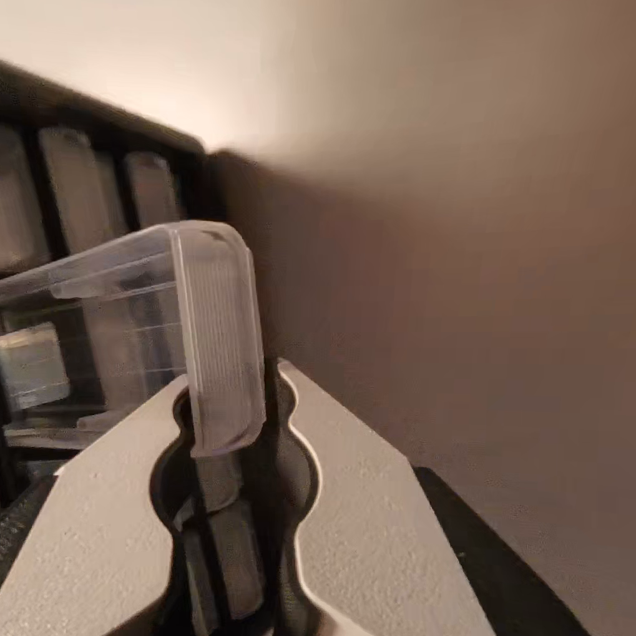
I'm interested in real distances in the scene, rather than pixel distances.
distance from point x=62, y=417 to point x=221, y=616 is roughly 13.4 cm
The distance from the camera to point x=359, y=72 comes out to 26.2 cm.
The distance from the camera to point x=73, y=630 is 5.5 cm.
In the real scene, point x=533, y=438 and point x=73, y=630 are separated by 21.7 cm, point to point.
